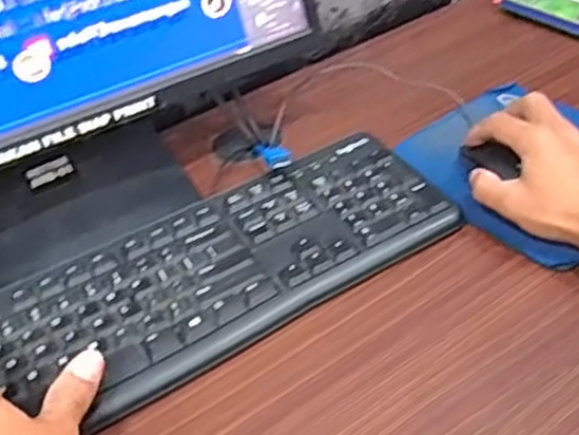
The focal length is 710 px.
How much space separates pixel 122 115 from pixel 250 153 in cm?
11.6

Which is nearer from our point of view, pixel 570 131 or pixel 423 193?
pixel 570 131

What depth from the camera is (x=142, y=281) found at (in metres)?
0.526

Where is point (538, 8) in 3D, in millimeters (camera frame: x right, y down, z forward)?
(273, -228, 754)

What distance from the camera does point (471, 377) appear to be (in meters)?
0.422

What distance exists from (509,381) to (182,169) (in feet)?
1.189

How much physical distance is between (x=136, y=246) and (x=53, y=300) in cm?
6.8

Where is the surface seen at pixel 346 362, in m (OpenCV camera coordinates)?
(0.038, 0.094, 0.451)

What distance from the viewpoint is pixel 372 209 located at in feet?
1.753

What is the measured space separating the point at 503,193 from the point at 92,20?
32.4cm

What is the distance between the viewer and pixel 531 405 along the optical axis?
1.303 ft

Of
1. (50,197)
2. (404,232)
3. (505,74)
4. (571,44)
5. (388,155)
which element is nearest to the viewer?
(404,232)

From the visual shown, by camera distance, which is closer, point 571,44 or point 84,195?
point 84,195

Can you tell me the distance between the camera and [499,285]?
1.561 feet

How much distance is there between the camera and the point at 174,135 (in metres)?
0.709

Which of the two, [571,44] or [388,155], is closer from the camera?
[388,155]

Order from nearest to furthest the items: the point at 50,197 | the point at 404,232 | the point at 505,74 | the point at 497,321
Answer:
the point at 497,321, the point at 404,232, the point at 50,197, the point at 505,74

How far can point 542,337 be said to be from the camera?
1.423 feet

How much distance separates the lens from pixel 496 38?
0.813 metres

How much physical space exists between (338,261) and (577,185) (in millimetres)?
174

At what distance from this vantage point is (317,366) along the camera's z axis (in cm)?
45.3

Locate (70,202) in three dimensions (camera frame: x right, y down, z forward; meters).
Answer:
(-0.179, -0.011, 0.645)

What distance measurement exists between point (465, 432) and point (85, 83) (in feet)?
1.256
